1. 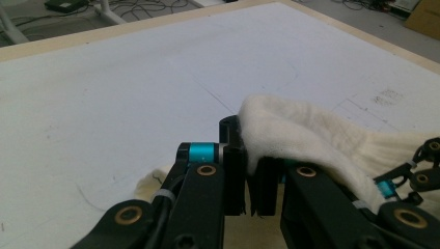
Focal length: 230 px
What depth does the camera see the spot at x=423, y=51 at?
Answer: ~198.0 cm
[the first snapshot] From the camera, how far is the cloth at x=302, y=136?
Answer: ~8.5 cm
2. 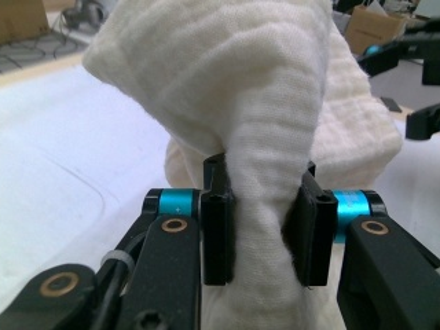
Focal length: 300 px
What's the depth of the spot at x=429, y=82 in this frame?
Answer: ~26.4 cm
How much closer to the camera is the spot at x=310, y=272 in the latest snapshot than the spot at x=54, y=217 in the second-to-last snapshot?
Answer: 6.5 cm
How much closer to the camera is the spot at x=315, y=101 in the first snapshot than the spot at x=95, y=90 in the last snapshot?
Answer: 9.7 cm
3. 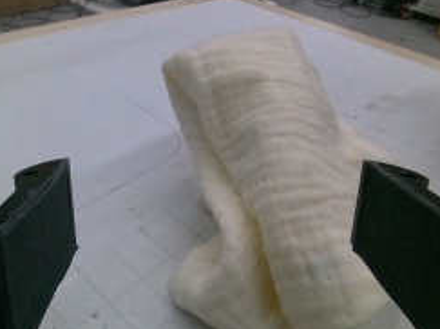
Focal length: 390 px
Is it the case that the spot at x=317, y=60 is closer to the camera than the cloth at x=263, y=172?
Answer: no
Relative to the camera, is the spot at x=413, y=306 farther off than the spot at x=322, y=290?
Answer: no
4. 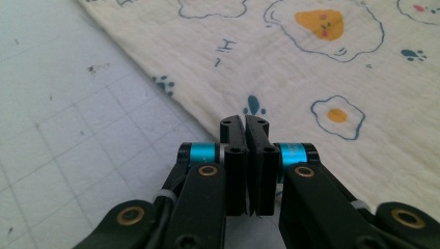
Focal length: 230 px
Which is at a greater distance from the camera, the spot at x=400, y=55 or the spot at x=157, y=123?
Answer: the spot at x=400, y=55
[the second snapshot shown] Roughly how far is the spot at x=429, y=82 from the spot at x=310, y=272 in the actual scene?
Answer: ~26.9 cm
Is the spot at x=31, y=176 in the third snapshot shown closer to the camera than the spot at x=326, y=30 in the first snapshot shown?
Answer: yes
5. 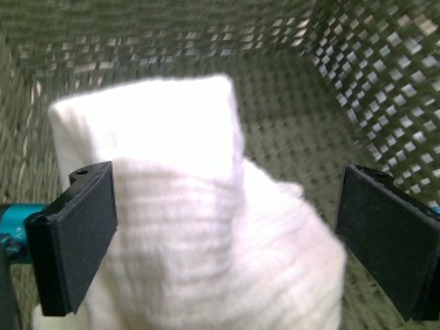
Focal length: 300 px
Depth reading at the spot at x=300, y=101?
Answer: ~25.2 cm
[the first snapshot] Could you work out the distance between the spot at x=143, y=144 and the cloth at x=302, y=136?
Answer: ~14.4 cm
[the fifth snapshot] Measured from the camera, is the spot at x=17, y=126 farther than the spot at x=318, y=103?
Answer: no
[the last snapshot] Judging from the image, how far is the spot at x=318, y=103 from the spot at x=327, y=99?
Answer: ~1.0 cm
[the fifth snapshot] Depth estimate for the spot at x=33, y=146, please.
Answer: ~21.0 cm
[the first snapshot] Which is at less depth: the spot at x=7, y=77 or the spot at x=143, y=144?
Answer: the spot at x=143, y=144
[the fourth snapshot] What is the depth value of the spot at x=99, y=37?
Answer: ~15.2 cm
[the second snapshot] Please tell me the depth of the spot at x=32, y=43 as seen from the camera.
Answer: ~204.3 cm
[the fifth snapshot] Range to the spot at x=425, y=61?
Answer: ~17.1 cm
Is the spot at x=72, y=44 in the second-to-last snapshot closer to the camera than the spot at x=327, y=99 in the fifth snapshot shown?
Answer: yes
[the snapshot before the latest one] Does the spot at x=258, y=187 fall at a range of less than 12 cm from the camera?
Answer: yes
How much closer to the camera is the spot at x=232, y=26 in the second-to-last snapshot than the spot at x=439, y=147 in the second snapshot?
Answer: 18.8 cm
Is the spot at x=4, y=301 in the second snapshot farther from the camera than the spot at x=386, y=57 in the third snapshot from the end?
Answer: no
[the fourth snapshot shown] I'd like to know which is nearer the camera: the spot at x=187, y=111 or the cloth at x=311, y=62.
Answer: the spot at x=187, y=111
